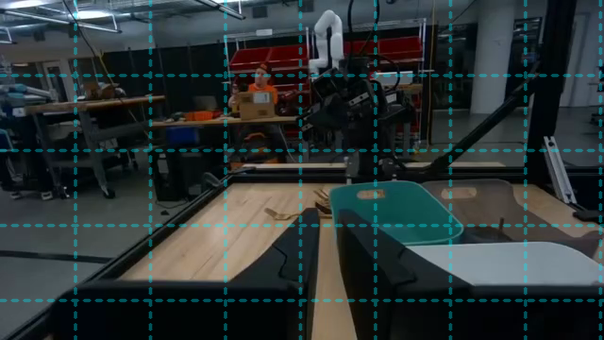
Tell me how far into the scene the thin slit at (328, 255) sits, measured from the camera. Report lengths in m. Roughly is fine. Looks like 0.5 m.
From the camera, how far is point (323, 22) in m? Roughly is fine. 2.4 m or so.
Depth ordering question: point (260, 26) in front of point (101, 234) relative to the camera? nope
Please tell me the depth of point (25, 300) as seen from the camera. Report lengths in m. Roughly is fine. Close to 1.7 m.
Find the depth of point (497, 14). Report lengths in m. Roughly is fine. Depth: 4.2 m.
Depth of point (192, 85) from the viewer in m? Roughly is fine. The camera is 4.0 m from point (192, 85).
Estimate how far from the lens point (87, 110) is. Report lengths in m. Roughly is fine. About 3.2 m from the camera.
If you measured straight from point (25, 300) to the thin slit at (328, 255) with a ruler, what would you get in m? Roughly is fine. Around 2.1 m.
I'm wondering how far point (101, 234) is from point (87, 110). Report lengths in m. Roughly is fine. Approximately 1.6 m.
